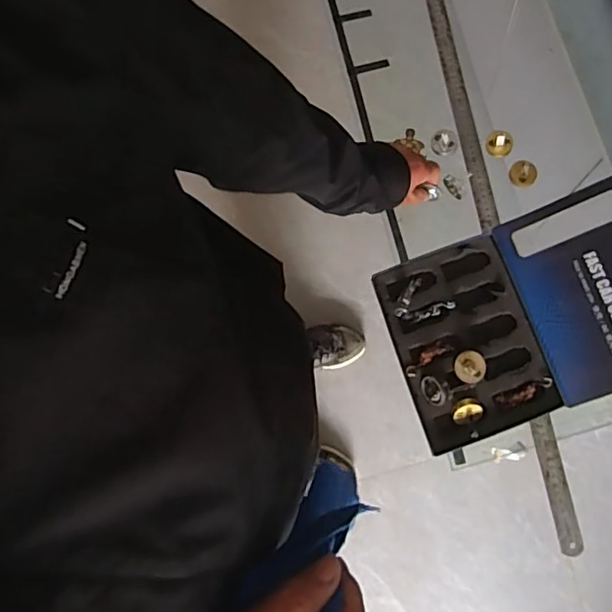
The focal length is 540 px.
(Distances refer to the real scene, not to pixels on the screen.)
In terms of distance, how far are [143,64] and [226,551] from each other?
26.1 centimetres

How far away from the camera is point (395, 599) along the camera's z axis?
4.579 ft

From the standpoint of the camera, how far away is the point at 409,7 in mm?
1749

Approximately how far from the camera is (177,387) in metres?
0.277

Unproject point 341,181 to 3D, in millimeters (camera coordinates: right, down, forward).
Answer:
(39, -136, 566)

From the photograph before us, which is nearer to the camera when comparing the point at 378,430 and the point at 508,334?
the point at 508,334

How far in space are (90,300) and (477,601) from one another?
4.638 feet

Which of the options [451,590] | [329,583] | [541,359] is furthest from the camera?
[451,590]

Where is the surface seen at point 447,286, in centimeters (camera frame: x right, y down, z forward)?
(19.2, -2.8, 70.5)

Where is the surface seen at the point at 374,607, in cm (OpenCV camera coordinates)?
(17.9, 69.8, 139.3)

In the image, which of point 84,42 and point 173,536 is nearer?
point 84,42

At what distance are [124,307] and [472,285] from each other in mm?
543

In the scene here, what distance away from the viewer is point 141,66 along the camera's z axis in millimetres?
266

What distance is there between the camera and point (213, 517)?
1.011ft

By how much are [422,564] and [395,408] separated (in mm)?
367

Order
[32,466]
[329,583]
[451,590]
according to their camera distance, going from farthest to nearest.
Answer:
[451,590], [329,583], [32,466]

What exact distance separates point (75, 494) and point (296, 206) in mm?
1337

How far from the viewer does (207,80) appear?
326 mm

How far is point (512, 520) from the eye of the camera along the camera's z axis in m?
1.354

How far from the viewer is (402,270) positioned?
2.358 ft

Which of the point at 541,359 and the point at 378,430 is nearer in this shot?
the point at 541,359

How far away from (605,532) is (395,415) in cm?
57.2

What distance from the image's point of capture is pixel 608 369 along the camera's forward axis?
61.8 centimetres
